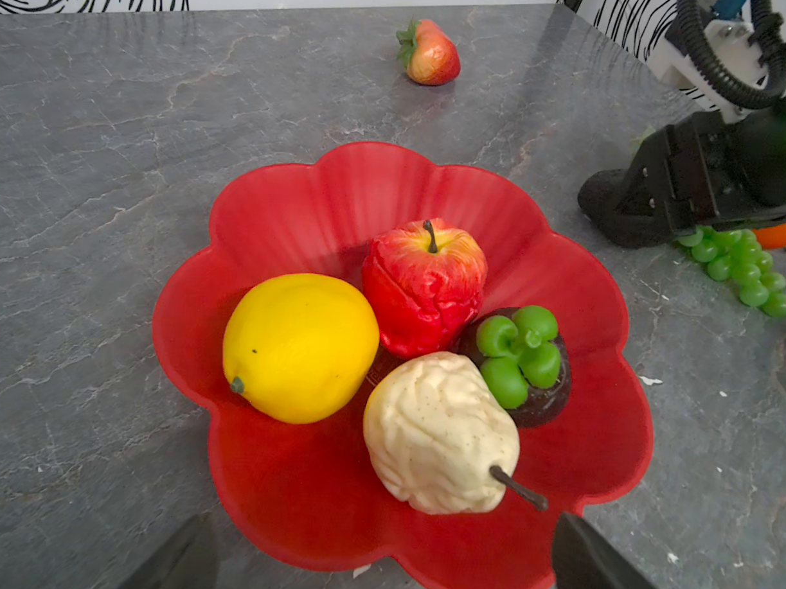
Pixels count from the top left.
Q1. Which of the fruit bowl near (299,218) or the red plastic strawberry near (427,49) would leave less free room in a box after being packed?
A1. the fruit bowl

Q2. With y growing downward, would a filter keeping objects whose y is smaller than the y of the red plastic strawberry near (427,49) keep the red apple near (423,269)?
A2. no

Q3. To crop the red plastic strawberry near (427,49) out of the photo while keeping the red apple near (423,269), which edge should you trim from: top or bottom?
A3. top

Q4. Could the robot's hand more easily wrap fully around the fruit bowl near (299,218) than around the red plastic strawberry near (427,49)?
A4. no

